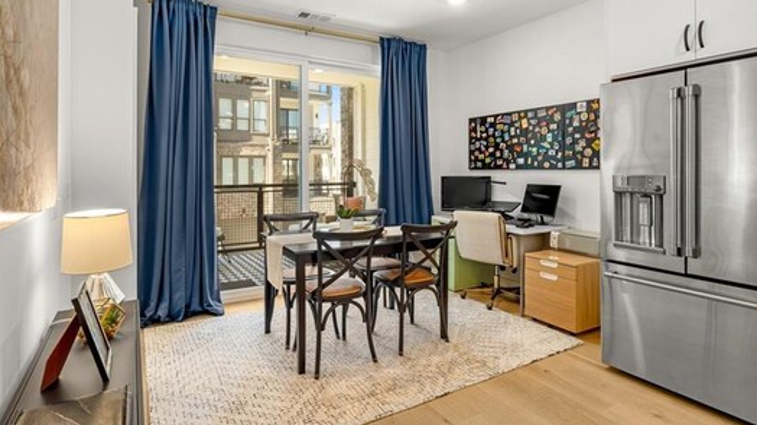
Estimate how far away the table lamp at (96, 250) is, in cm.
177.2
